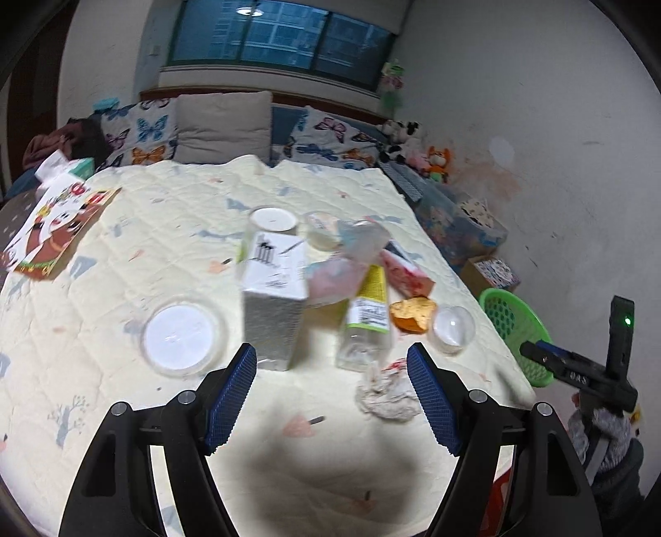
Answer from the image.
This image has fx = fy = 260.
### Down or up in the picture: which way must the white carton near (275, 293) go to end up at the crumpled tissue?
Down.

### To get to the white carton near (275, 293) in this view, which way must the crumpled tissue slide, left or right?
Left.

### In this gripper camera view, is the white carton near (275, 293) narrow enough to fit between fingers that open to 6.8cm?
Yes.

